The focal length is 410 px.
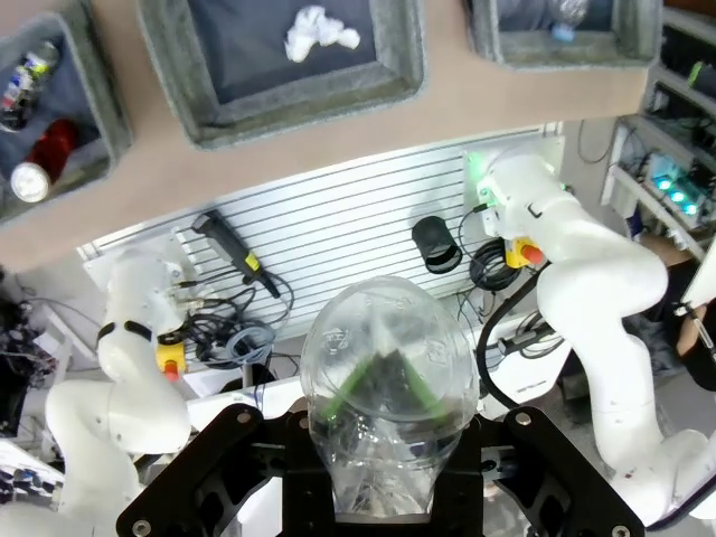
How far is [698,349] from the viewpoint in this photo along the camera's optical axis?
1.63 meters

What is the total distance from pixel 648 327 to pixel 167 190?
2554mm

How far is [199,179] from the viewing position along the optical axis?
20.95 inches

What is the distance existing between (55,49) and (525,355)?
1299 mm

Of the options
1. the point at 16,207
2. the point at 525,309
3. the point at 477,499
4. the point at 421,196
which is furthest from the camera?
the point at 525,309

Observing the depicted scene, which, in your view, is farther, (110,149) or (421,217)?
(421,217)

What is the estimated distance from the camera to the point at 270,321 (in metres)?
0.98

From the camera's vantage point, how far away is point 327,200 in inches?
30.68

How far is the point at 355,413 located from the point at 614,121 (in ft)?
7.21

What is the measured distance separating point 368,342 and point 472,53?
0.51 m

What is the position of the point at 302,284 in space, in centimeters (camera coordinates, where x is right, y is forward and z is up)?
(-13.9, 92.1, -2.3)

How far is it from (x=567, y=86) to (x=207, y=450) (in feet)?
2.20

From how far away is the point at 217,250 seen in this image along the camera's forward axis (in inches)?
29.88

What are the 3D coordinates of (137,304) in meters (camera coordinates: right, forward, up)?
(-0.416, 0.666, -0.055)

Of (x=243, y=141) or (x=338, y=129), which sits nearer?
(x=243, y=141)

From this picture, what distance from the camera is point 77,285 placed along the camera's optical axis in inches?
64.72

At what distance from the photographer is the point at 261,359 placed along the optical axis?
3.383 ft

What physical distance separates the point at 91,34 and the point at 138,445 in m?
0.58

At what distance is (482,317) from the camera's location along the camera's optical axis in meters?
1.12

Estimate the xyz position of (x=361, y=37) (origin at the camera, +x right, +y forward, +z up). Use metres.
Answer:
(-0.002, 0.439, 0.290)

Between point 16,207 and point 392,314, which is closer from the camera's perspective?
point 392,314

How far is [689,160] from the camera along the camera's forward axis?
1.24 metres

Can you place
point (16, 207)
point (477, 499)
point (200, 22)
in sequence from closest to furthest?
1. point (477, 499)
2. point (200, 22)
3. point (16, 207)
